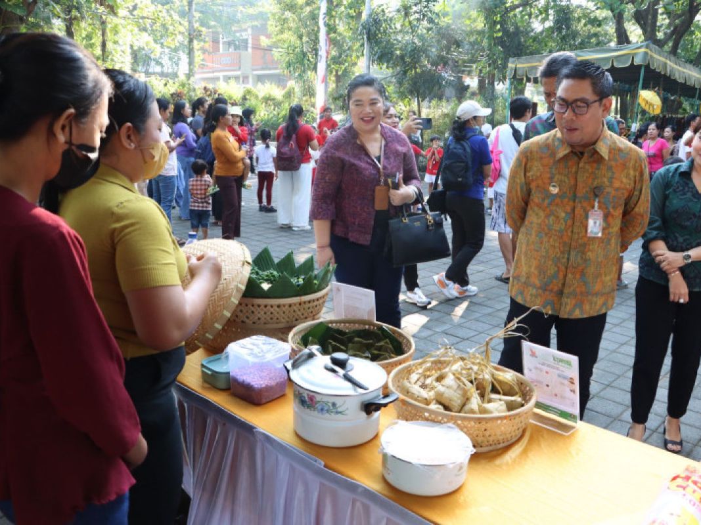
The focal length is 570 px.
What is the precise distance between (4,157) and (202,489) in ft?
4.22

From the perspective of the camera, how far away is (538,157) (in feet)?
6.89

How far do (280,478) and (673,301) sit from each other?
75.5 inches

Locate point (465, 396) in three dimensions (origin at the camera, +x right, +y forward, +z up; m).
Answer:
(0.30, 1.48, -0.35)

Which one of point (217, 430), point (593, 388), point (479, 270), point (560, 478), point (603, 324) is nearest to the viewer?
point (560, 478)

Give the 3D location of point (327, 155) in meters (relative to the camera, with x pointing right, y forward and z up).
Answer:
(-0.11, 2.68, 0.50)

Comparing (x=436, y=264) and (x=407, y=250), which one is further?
(x=436, y=264)

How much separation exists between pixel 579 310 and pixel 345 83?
2660cm

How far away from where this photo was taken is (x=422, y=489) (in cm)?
125

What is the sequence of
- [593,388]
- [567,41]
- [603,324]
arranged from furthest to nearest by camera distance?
[567,41] > [593,388] > [603,324]

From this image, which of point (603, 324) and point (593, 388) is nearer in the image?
point (603, 324)

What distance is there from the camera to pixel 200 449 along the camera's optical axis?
192 cm

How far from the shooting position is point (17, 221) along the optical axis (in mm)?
923

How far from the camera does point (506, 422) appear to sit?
4.66ft

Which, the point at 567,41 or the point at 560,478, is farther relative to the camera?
the point at 567,41

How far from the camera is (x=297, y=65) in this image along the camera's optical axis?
2737 centimetres

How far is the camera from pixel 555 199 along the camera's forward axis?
2.07m

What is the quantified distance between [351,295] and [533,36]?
17185mm

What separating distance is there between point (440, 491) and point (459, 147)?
12.4 ft

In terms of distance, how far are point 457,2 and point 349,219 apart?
65.5ft

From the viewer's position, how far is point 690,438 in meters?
2.93

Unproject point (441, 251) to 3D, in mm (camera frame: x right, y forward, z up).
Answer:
(476, 2979, 60)

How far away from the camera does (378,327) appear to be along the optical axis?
6.45 ft
